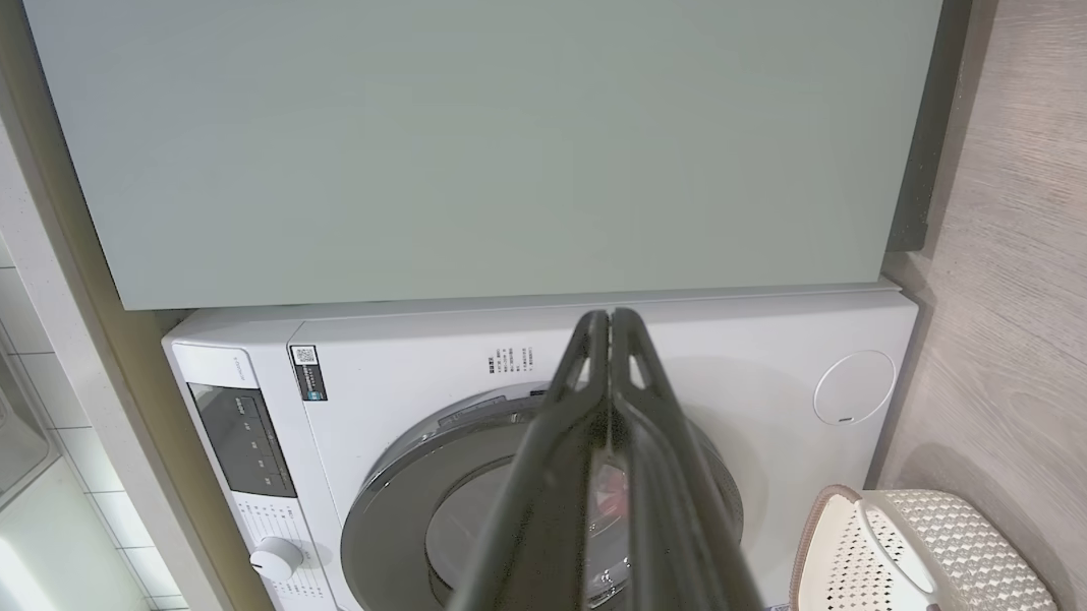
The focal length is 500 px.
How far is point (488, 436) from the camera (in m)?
0.544
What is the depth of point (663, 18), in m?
0.454
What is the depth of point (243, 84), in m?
0.422
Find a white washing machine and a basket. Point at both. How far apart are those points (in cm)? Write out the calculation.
White washing machine: pixel (365, 401), depth ≈ 54.1 cm
Basket: pixel (904, 551), depth ≈ 49.7 cm
Gap across the image ≈ 58.6 cm
Depth gap = 54.1 − 49.7 = 4.4 cm
Distance = √(gap across the image² + depth gap²) = √(58.6² + 4.4²) = 58.8 cm
